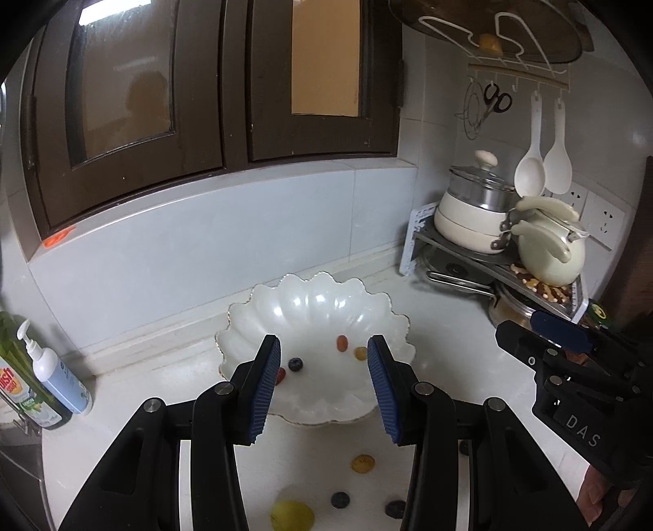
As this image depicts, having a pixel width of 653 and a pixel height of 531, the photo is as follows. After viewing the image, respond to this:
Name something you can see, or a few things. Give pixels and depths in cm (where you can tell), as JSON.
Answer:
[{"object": "larger yellow fruit", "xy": [293, 516]}, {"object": "blueberry", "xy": [296, 364], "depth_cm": 35.4}, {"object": "small yellow fruit", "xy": [362, 464], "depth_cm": 23.2}, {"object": "white scalloped bowl", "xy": [327, 302], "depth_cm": 45.3}]

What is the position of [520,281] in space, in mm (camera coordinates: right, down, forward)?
(358, 8, 354)

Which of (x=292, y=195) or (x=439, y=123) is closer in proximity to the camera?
(x=292, y=195)

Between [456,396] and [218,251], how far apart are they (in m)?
0.438

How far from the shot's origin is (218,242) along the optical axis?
359 mm

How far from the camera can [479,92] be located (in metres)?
0.339

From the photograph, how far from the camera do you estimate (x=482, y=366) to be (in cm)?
36.1

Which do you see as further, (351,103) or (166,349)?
(351,103)

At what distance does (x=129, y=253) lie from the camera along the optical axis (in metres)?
0.280

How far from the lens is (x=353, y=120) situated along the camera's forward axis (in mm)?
438

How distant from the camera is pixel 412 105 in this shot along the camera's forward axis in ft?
1.456

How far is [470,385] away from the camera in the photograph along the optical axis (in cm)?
33.3

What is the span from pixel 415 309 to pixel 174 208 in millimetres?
469

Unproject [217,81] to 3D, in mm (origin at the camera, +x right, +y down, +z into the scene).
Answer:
(-166, -304, 277)

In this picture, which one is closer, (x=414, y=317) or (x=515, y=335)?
(x=515, y=335)

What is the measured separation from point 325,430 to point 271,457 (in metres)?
0.081

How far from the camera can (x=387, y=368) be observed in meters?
0.085

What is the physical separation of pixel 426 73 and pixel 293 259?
0.501m
